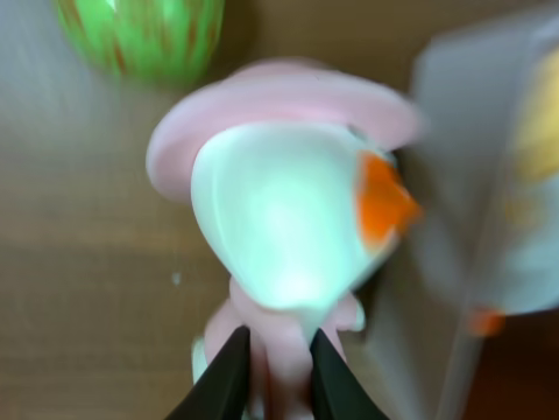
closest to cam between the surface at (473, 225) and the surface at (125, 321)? the surface at (473, 225)
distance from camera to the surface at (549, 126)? 137 millimeters
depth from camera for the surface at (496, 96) 139 millimeters
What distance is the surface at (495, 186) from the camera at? 138 millimeters
